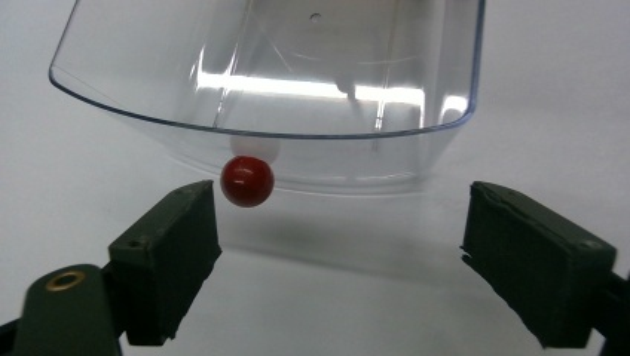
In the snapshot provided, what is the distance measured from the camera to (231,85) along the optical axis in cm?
17.0

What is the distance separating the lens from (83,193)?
0.508 ft

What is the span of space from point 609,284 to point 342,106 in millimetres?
117

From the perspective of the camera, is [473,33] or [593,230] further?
[473,33]

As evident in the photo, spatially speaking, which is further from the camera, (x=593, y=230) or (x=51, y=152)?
(x=51, y=152)

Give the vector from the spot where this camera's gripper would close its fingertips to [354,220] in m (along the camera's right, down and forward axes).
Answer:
(0.007, 0.011, 0.018)

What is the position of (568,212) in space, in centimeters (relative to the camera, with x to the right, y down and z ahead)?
(9.5, 1.3, 12.0)

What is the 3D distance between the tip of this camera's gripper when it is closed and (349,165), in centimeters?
3.1

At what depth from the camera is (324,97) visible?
0.158 meters

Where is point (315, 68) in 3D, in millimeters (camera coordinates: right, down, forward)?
(1, -56, 166)

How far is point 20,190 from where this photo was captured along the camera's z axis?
161 mm

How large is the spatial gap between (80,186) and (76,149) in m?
0.024

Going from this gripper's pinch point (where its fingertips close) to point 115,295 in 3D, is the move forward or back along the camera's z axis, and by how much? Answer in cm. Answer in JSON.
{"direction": "back", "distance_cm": 5.1}

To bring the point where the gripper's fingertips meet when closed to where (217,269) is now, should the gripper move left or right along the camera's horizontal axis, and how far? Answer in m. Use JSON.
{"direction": "left", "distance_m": 0.048}

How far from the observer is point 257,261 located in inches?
5.07

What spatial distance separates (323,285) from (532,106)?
0.118 metres

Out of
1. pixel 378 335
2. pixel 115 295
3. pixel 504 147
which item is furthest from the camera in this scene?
pixel 504 147

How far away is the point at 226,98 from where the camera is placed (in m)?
0.167

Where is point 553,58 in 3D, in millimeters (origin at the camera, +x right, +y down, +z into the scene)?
(111, -55, 149)

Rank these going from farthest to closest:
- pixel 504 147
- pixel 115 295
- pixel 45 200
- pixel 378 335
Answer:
pixel 45 200
pixel 504 147
pixel 378 335
pixel 115 295

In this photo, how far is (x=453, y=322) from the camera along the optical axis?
11.1cm

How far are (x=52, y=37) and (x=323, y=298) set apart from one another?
0.784 ft

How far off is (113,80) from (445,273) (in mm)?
198

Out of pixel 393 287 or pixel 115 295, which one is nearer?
pixel 115 295

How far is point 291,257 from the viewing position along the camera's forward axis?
0.128 m

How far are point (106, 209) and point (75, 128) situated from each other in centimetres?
5.8

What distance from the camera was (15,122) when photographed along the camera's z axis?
0.182 meters
